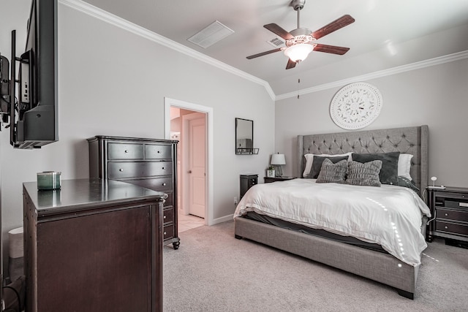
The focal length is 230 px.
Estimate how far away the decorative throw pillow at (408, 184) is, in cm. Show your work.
Edge pixels: (397, 179), (419, 189)
True size ≈ 35.9 cm
Size in the image = √((419 - 397)² + (189 - 179)²) = 24 px
Depth = focal length × true size / size in the image = 230 × 35.9 / 24 = 344.0 cm
